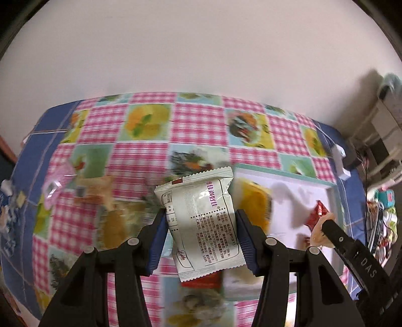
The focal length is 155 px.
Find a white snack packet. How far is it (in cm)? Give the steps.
Pixel: (202, 224)
Edges: (171, 233), (235, 215)
Size in pixels = √((235 - 171)² + (233 - 215)²) = 66 px
Physical size ≈ 4.8 cm
Distance from the camera = focal length · physical size / size in pixels = 155 · 4.8 / 66 = 11.3 cm
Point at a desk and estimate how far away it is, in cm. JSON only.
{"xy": [150, 121], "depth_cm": 33.3}
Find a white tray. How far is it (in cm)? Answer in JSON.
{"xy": [296, 191], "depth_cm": 29.1}
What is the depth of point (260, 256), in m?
0.064
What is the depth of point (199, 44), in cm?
27.0
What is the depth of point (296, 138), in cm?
37.4
